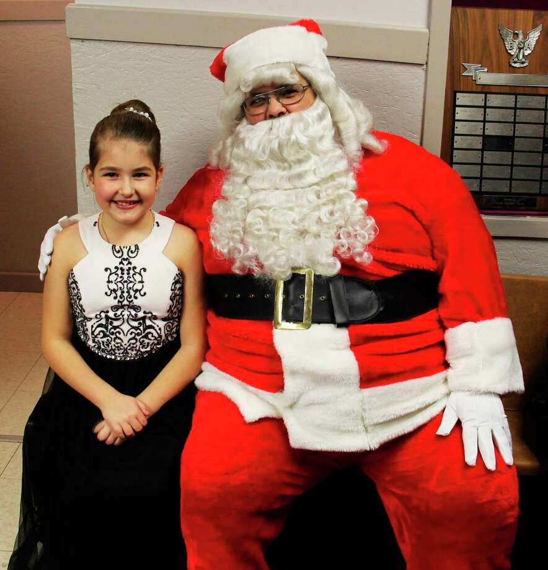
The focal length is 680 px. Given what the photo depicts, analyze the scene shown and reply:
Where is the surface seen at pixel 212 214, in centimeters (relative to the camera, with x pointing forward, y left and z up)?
(175, 16, 18)

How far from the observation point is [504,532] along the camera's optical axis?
4.83 ft

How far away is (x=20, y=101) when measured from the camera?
378cm

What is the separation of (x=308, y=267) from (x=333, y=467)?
0.48m

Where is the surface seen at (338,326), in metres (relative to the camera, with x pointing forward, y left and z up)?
(1.58, -0.15, -0.10)

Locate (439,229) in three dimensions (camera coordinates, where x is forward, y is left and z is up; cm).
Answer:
(164, -40, 13)

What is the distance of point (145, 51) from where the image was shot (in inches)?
77.9

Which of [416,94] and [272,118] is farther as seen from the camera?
[416,94]

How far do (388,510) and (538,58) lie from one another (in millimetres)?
1449

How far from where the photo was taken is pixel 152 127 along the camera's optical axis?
1.62 m

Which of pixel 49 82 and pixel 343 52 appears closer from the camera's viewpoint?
pixel 343 52

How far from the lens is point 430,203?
1.64 m

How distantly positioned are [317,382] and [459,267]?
44cm

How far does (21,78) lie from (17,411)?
1.95m

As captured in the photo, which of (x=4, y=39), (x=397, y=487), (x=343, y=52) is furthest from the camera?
(x=4, y=39)

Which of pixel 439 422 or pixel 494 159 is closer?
pixel 439 422

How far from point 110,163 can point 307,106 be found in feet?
1.64

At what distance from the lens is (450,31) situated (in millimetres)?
2082

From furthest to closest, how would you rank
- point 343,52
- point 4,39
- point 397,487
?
point 4,39 → point 343,52 → point 397,487

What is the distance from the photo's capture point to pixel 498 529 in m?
1.46

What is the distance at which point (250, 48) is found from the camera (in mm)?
1652

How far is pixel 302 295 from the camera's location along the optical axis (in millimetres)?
1597

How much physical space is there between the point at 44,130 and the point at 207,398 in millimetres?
2688
